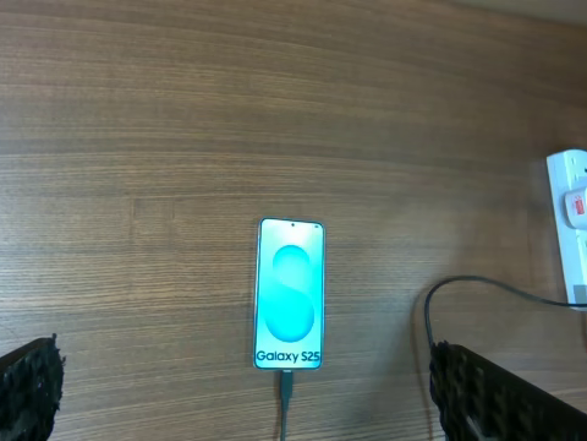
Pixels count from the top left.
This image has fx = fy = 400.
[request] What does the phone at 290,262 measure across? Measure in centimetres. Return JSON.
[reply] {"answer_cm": 7.0}
